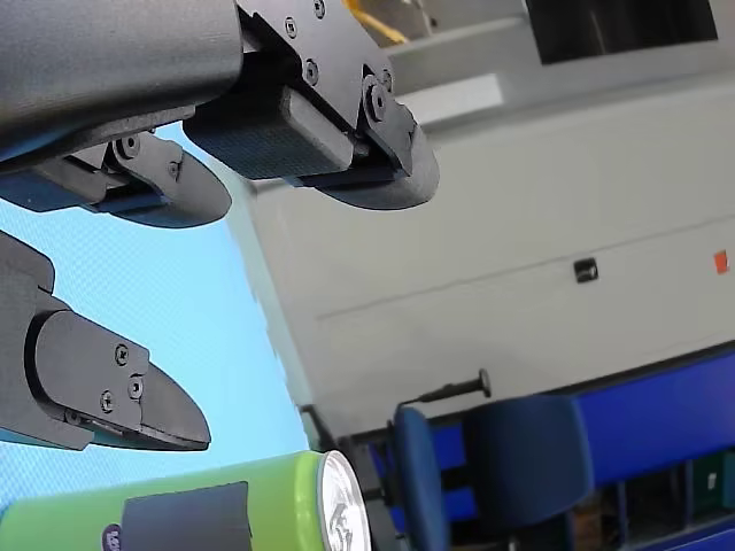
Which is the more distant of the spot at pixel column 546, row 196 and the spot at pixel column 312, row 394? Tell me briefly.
That's the spot at pixel column 312, row 394.
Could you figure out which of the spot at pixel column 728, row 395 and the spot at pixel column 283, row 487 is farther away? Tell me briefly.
It's the spot at pixel column 728, row 395.
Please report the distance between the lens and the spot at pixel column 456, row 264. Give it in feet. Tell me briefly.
About 8.4 feet from the camera.
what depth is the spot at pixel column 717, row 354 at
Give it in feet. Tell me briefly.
Around 7.9 feet.
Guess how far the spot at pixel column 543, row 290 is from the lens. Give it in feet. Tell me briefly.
The spot at pixel column 543, row 290 sits about 8.2 feet away.
